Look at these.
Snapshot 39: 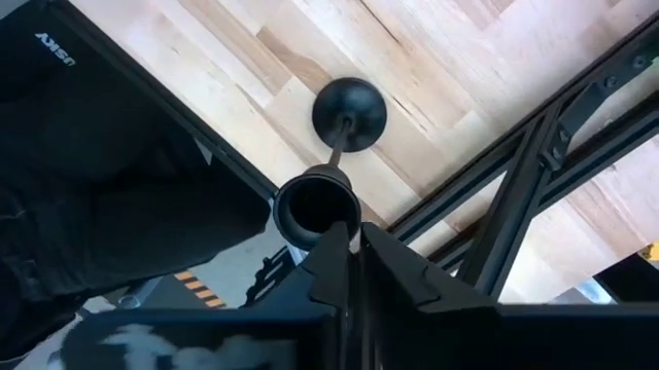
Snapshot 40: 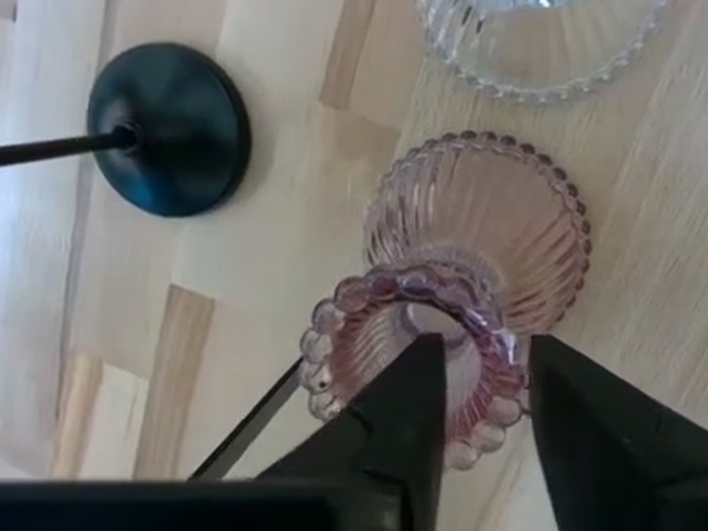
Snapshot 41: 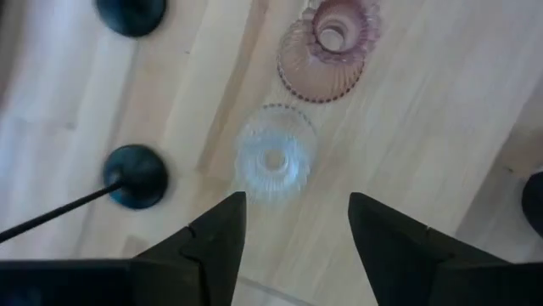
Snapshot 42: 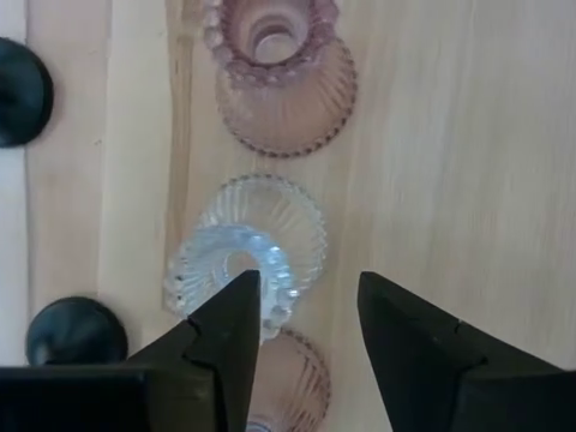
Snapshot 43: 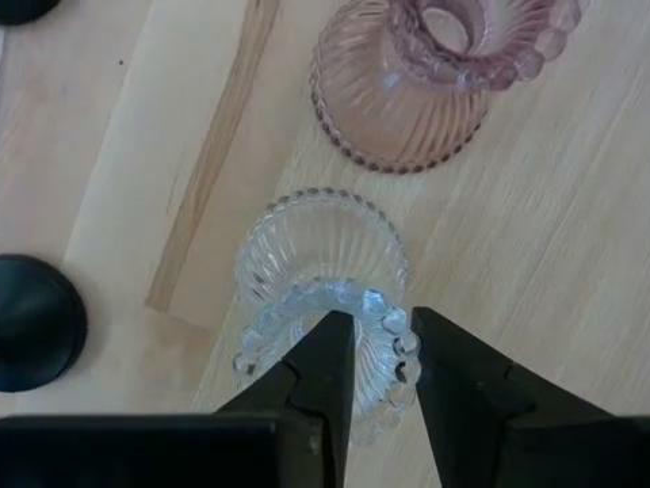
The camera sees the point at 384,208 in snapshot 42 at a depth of 19.9 cm.
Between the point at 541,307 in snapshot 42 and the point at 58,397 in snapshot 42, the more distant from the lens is the point at 541,307 in snapshot 42.
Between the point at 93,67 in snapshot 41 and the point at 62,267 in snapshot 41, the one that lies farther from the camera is the point at 93,67 in snapshot 41.
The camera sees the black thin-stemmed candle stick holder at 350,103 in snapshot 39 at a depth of 29.8 cm.
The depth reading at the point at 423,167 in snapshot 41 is 23.0 cm.
